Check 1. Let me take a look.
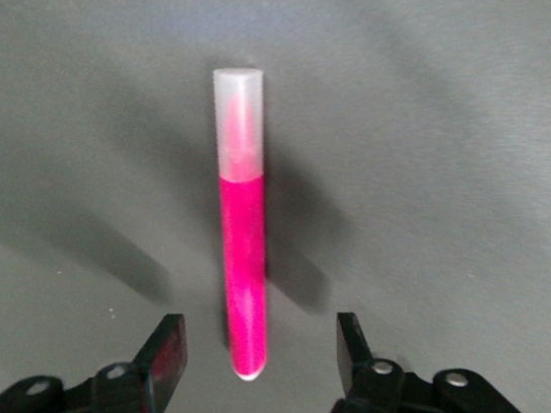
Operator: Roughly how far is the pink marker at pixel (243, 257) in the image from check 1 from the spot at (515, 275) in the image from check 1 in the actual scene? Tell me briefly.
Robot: I get 11.0 cm.
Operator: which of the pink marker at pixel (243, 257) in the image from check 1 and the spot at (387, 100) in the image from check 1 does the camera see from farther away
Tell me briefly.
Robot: The pink marker at pixel (243, 257) in the image from check 1 sits farther back.
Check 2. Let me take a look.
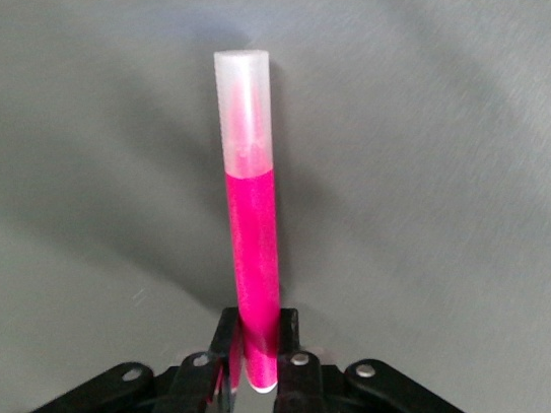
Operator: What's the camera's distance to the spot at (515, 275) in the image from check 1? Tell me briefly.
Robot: Somewhere near 15.5 cm.
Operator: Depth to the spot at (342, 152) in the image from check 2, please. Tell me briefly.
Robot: About 13.8 cm.
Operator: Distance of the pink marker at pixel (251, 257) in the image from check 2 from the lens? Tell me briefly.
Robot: That's 13.0 cm.
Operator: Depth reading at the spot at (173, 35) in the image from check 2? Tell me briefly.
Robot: It's 12.9 cm away.
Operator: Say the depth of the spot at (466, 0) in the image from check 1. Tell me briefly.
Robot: The depth is 11.5 cm.
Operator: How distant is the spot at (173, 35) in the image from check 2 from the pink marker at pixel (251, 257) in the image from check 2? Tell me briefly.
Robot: Straight line: 7.7 cm.
